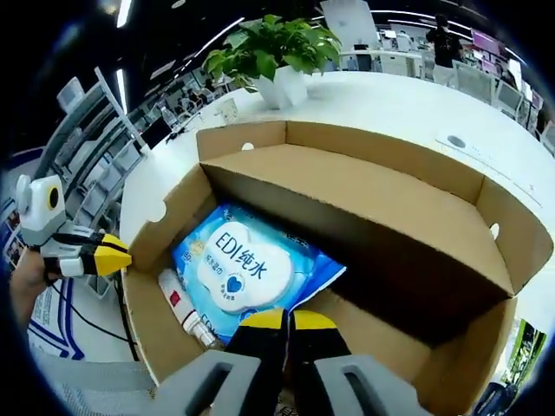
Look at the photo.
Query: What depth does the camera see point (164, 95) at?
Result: Approx. 376.3 centimetres
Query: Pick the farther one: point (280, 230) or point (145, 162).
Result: Point (145, 162)
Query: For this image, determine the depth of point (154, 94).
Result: Approx. 355.2 centimetres
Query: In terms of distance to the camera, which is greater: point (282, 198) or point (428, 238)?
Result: Point (282, 198)
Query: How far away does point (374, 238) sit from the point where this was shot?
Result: Approx. 8.9 centimetres
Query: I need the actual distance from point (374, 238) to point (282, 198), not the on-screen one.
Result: Approx. 6.6 centimetres
